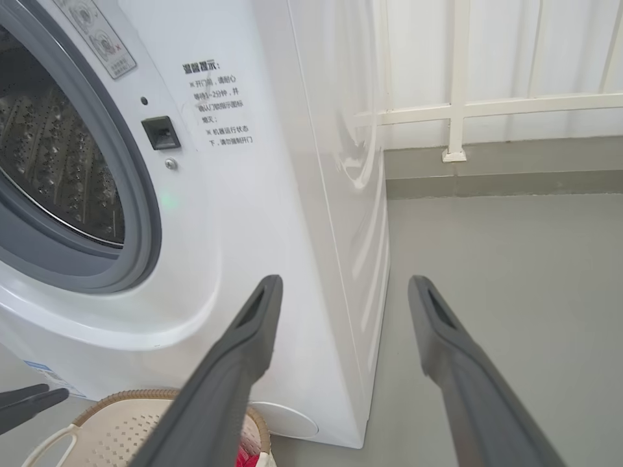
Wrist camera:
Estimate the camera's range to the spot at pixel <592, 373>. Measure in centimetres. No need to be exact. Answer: 45 cm
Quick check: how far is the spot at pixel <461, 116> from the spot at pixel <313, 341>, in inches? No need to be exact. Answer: 34 in
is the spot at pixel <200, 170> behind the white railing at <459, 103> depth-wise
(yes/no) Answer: No
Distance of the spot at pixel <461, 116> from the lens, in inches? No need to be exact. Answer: 35 in
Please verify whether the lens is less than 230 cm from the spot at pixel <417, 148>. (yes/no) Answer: Yes
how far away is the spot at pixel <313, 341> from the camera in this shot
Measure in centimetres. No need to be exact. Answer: 28 cm
